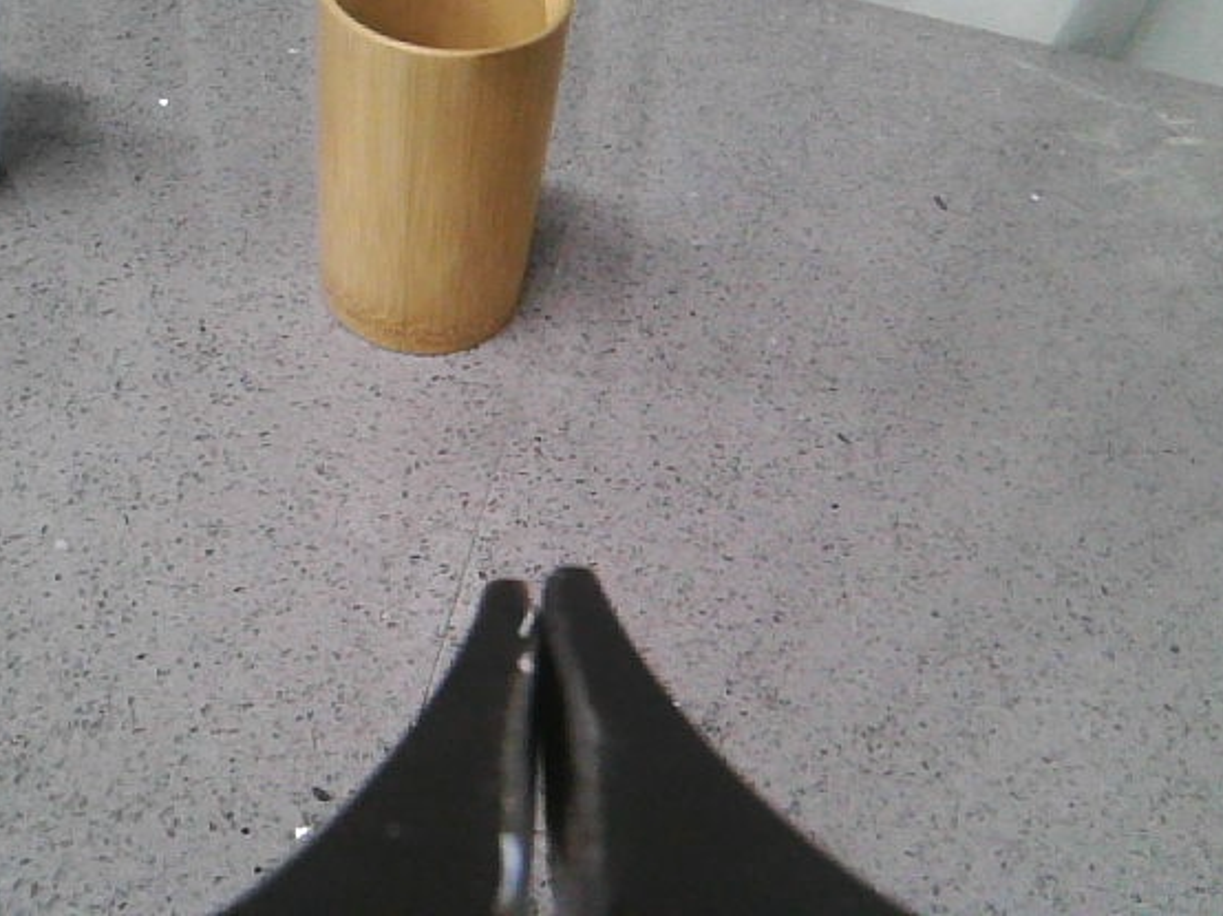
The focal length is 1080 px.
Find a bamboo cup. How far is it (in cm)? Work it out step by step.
Location: (444, 16)
Edge pixels: (321, 136), (548, 136)
Apparent size = 548 - 321 = 227 px
Real size: about 7.5 cm
Distance = focal length * real size / apparent size = 1080 * 7.5 / 227 = 35.7 cm
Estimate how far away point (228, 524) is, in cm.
34.4
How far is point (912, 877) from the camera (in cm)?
29.9
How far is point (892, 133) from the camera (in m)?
0.555
